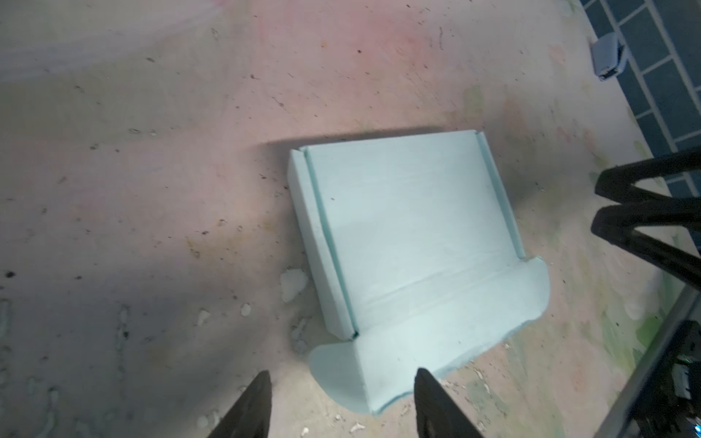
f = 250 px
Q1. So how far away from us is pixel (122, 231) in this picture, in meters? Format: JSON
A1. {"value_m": 0.137}

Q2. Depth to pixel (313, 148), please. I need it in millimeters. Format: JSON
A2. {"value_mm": 142}

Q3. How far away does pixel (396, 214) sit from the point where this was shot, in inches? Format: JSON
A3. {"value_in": 6.1}

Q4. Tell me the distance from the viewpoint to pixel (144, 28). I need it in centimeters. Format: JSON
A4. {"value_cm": 16.1}

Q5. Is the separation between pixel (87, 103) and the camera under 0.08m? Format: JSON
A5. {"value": false}

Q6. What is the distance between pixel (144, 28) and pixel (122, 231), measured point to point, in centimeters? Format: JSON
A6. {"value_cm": 12.7}

